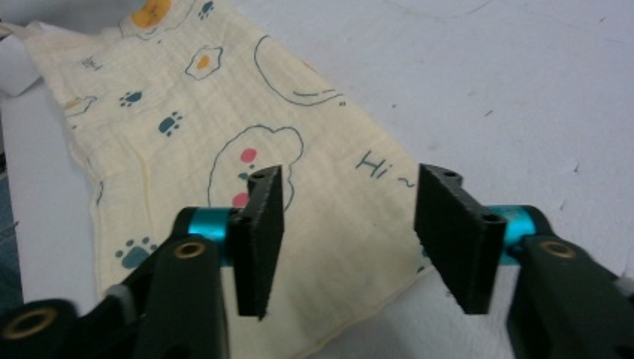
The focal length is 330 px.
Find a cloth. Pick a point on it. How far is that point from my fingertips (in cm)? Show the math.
Where the fingertips would meet: pixel (342, 198), depth ≈ 11.2 cm
Cloth: pixel (196, 106), depth ≈ 19.7 cm
Ahead = object depth − fingertip depth = 19.7 − 11.2 = 8.5 cm
Right of the fingertips ≈ -8.2 cm
Down from the fingertips ≈ -5.0 cm
Distance = √(ahead² + right² + down²) = √(8.5² + (-8.2)² + (-5.0)²) = 12.8 cm
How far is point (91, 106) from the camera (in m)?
0.220
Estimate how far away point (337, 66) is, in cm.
19.0
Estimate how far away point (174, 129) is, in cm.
19.0
